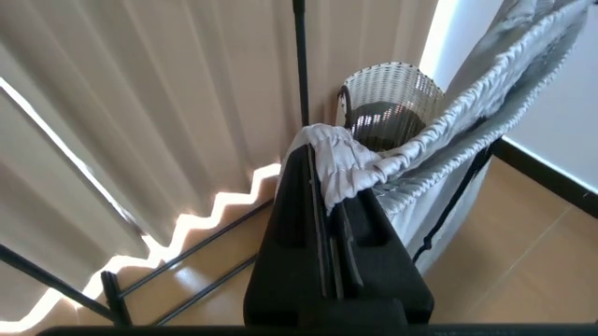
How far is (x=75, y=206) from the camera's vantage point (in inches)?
33.09

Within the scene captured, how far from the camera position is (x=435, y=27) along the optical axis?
4.342 feet

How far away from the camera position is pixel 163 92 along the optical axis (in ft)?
2.568

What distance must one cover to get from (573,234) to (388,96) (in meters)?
0.793

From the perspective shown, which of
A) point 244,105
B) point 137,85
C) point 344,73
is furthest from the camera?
point 344,73

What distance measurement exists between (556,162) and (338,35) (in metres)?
0.972

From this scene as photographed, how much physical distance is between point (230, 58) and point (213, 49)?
2.28 inches

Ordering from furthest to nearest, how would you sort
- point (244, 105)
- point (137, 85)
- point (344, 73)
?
1. point (344, 73)
2. point (244, 105)
3. point (137, 85)

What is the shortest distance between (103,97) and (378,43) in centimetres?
94.3

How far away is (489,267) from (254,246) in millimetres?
786

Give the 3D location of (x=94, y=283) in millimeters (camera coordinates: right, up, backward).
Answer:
(-684, -408, -1037)

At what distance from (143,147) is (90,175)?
147 mm

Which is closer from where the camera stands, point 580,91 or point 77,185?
point 77,185

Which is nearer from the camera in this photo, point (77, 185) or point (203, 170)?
point (77, 185)

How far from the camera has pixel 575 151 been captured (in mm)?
1098

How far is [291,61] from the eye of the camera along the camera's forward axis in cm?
96.9

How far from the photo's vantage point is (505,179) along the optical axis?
1.201m

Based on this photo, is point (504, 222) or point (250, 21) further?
point (504, 222)

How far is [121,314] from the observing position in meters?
0.960

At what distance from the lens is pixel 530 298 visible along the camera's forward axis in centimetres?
91.5

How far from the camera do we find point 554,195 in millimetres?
1141

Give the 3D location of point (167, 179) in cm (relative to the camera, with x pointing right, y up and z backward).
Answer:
(-39.6, -4.7, -94.9)

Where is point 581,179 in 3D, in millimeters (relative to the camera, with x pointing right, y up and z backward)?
(1058, -58, -1117)
